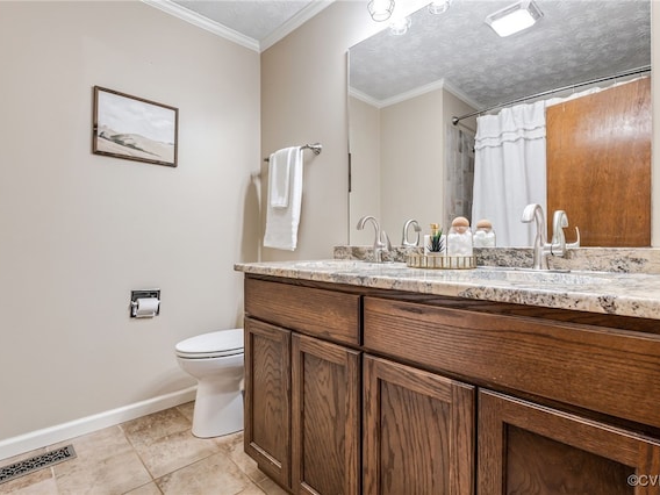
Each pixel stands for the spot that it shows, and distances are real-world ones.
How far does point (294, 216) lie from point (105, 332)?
1215 millimetres

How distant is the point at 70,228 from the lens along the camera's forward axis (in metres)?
1.72

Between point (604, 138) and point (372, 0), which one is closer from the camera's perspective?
point (604, 138)

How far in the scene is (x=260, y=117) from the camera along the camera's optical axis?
8.21ft

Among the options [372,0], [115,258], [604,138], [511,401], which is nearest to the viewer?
[511,401]

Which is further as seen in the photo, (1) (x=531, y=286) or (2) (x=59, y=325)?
(2) (x=59, y=325)

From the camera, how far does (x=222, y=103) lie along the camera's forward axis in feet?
7.56

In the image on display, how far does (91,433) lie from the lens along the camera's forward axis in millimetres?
1751

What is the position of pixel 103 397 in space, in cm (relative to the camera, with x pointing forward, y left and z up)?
(182, 122, -81)

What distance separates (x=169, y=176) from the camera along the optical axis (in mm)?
2067

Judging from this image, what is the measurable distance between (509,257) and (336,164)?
1.06m

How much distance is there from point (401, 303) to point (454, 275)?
204 millimetres

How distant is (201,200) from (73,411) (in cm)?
133

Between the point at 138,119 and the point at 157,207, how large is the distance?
0.50m

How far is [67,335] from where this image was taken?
1.72 meters

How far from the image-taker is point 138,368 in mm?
1944

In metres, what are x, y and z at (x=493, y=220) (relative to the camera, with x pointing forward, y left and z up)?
(1.32, -0.64, 0.11)

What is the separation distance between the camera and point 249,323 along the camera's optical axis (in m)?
1.39

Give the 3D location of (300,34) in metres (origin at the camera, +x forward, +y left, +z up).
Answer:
(2.15, 0.19, 1.35)

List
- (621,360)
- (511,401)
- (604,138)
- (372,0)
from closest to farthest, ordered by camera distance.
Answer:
(621,360)
(511,401)
(604,138)
(372,0)

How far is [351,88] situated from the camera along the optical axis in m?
1.83

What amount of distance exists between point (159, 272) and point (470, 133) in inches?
71.4

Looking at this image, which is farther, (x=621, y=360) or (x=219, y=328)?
(x=219, y=328)
